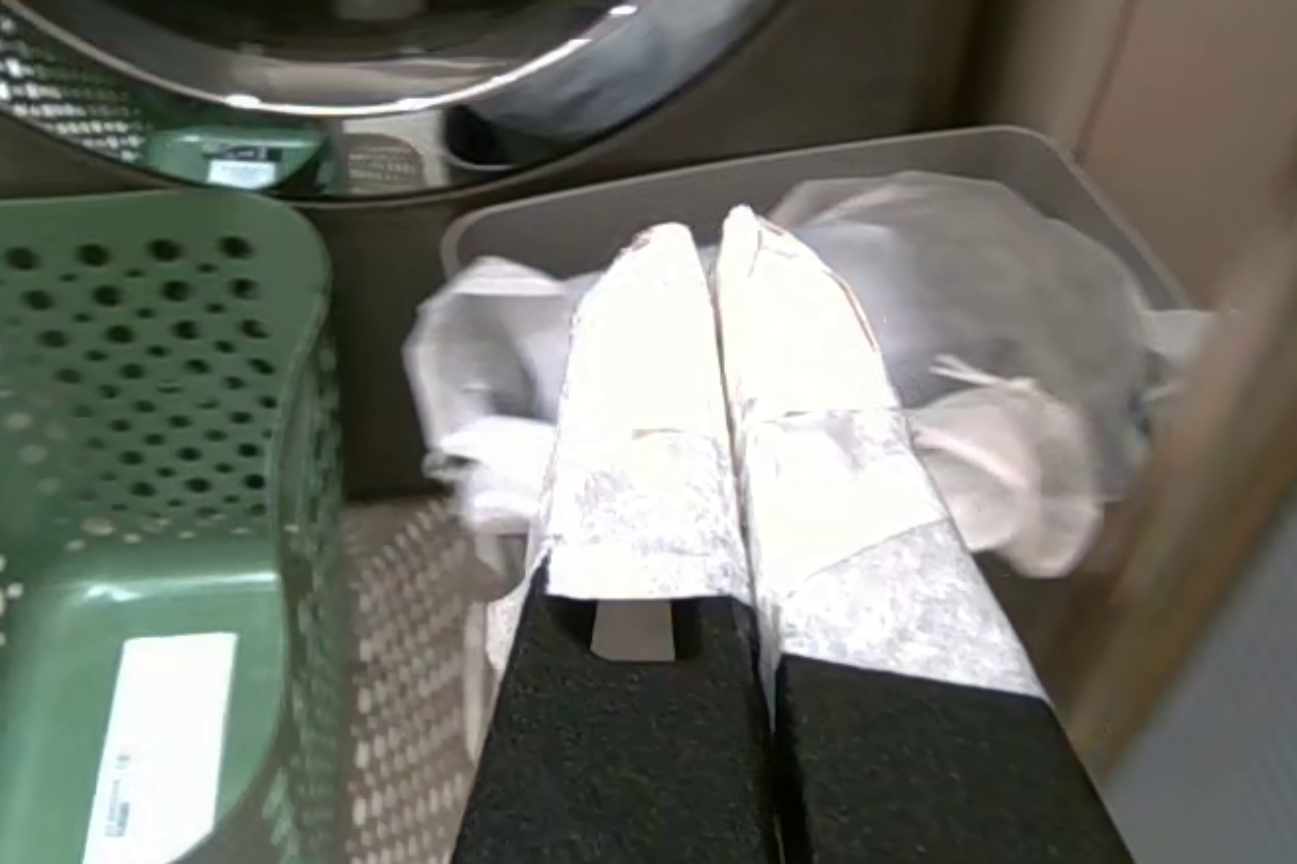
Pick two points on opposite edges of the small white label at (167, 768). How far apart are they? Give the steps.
Actual span ~ 7.3 cm
Edges: (102, 756), (216, 777)
Span in pixels = sqrt((216 - 102)**2 + (777 - 756)**2) = 116 px
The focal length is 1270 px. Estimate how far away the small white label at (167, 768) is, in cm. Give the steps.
Depth = focal length * actual span / span in pixels = 1270 * 7.3 / 116 = 79.9 cm
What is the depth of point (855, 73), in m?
0.70
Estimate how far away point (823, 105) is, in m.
0.71
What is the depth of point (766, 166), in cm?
72.0
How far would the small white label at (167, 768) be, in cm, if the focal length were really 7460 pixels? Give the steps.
Depth = focal length * actual span / span in pixels = 7460 * 7.3 / 116 = 469.5 cm
